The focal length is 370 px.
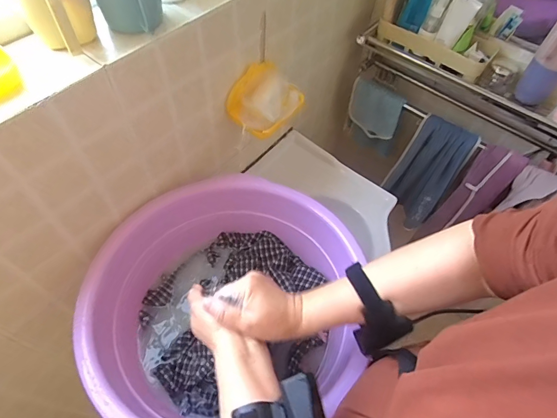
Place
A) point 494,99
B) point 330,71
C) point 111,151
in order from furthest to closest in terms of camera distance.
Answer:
point 330,71 → point 494,99 → point 111,151

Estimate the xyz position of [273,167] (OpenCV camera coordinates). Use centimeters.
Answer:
(-1.1, -9.8, 86.6)

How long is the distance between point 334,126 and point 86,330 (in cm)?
85.6

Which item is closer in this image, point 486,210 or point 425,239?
point 425,239

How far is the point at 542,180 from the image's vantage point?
79.7 cm

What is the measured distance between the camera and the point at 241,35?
596 mm

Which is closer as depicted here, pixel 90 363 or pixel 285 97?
pixel 90 363

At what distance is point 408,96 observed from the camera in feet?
3.14

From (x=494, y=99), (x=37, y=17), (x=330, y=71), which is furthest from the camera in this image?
(x=330, y=71)

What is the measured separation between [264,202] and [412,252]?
30.3 centimetres

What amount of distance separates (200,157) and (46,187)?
0.30 meters

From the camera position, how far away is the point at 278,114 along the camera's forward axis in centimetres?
65.9

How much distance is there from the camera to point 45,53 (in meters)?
0.43

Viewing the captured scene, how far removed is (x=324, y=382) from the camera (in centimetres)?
52.6

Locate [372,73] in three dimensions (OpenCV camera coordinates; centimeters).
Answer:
(24.6, -35.4, 96.0)

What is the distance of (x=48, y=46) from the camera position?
1.442 ft

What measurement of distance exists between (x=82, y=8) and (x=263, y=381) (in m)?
0.47

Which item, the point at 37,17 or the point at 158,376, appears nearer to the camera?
the point at 37,17

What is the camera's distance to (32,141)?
0.41 m

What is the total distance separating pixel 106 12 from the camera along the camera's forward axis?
46.2 cm

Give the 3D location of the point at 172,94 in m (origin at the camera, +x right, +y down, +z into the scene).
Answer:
(-0.157, -0.169, 0.544)

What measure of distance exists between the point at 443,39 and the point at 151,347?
0.81 metres
